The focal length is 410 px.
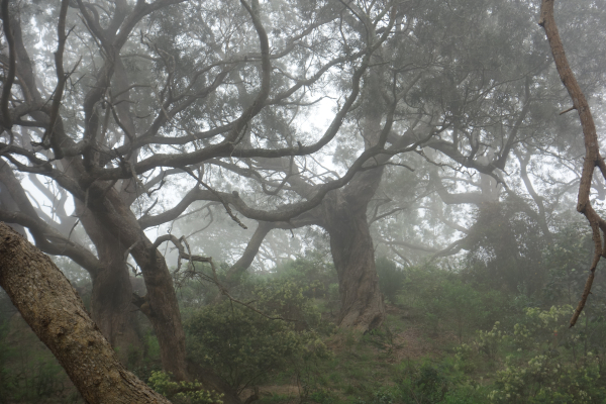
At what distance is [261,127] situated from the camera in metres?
10.4

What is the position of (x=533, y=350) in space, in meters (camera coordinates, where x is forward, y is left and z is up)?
(7.09, -3.98, -2.57)

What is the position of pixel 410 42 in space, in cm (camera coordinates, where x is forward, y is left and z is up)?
(1003, -263, 389)

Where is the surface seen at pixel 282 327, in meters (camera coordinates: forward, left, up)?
(6.10, 0.31, -1.87)

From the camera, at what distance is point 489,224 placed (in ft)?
41.1

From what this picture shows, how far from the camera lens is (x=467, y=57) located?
960 centimetres

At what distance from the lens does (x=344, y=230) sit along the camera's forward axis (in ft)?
35.3

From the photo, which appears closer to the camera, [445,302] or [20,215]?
[20,215]

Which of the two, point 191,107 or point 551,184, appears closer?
point 191,107

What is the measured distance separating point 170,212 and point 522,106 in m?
9.00

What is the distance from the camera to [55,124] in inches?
238

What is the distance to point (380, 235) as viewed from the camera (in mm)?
20453

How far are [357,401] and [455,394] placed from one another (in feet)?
4.34

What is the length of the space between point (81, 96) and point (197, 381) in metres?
10.3

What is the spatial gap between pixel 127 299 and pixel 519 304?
8.31 metres

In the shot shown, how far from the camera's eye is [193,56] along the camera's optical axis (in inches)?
406

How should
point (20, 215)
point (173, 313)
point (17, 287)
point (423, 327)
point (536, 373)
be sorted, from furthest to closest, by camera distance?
point (423, 327) > point (20, 215) > point (173, 313) > point (536, 373) > point (17, 287)

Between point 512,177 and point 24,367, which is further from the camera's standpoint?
point 512,177

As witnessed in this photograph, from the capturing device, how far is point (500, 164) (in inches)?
361

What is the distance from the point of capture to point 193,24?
1095 cm

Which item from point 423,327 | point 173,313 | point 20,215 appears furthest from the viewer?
point 423,327

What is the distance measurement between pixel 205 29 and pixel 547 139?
9.81 metres

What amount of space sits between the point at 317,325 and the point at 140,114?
7.90 m
